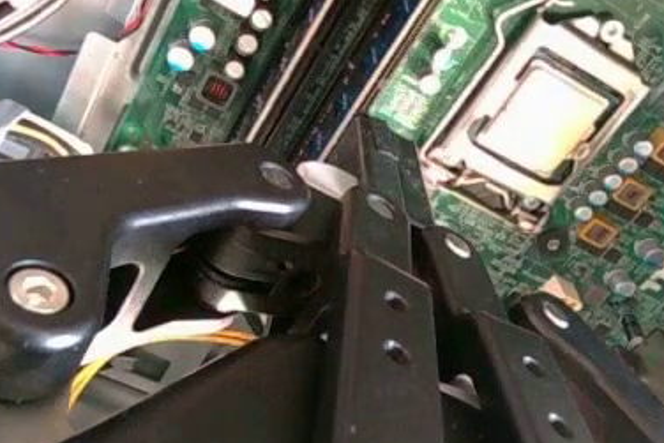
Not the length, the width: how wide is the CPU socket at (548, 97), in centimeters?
6.8 centimeters
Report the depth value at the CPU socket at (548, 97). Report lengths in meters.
0.222 meters
